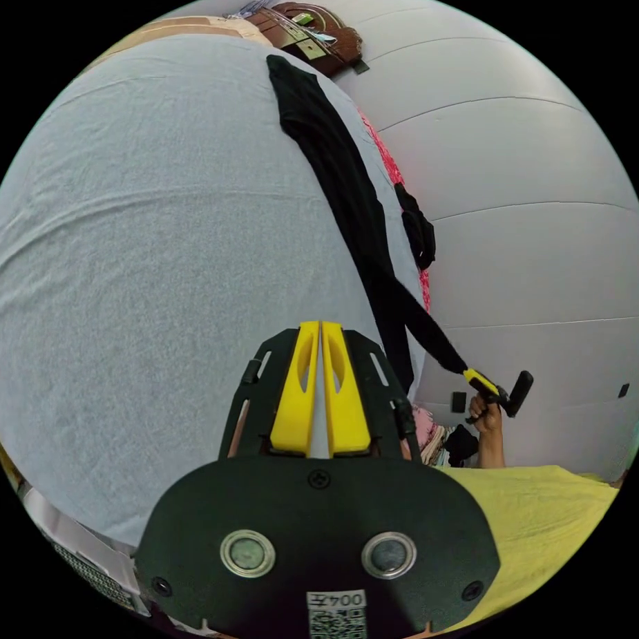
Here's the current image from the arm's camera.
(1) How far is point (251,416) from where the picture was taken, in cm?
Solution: 6.6
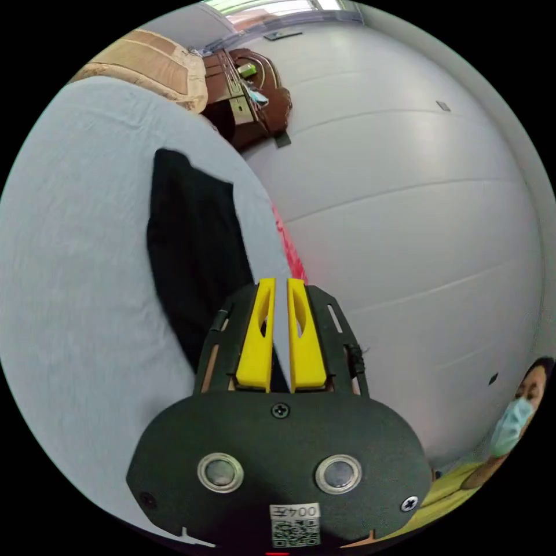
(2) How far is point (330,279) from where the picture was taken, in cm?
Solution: 98.5
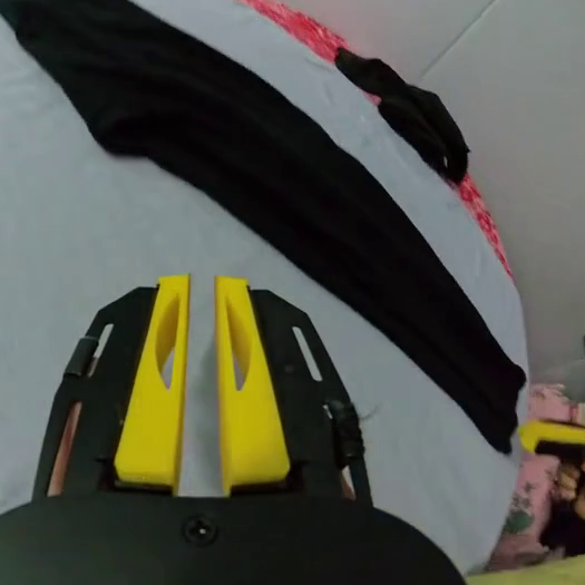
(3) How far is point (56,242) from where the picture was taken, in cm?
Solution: 19.9
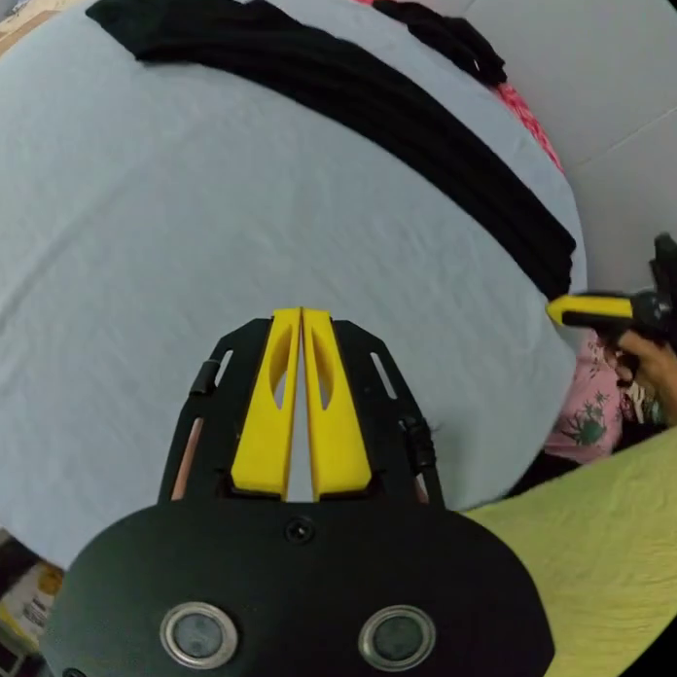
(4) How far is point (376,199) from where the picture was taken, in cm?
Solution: 28.1
